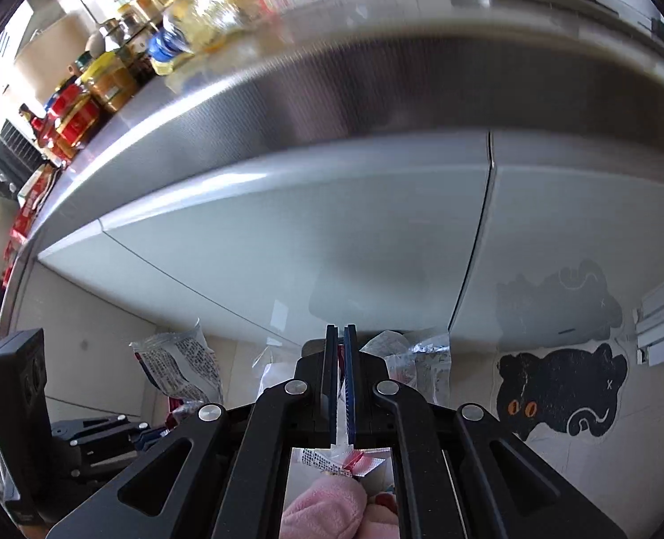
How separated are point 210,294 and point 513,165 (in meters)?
0.411

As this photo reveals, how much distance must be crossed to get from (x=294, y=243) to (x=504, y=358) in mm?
743

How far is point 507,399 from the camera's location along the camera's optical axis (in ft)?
1.966

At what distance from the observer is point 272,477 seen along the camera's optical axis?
4.5 cm

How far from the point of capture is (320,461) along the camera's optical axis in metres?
0.119

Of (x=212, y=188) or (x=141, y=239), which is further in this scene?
(x=141, y=239)

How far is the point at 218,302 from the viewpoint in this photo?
431 mm

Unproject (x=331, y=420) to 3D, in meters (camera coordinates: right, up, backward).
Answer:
(0.000, -0.044, -0.071)

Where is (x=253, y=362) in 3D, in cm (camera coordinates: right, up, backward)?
(-28.1, -32.9, -90.6)

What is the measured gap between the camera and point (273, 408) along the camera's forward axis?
0.221ft

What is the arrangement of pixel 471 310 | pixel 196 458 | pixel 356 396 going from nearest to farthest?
pixel 196 458, pixel 356 396, pixel 471 310

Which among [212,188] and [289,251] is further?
[289,251]

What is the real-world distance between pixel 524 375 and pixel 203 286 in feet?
2.729

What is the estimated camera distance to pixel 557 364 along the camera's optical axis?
57.5 centimetres

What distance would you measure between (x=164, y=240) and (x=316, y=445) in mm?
250

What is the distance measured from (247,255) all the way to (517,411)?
0.808 m

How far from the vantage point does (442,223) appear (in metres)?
0.168

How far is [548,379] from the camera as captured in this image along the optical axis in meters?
0.571

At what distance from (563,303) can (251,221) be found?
0.401 metres

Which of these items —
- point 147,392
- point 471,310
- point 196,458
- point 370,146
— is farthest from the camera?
point 147,392

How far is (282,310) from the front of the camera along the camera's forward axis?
1.370 feet

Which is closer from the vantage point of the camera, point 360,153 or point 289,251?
point 360,153

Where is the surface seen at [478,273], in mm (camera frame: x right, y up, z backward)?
(134, -4, -226)
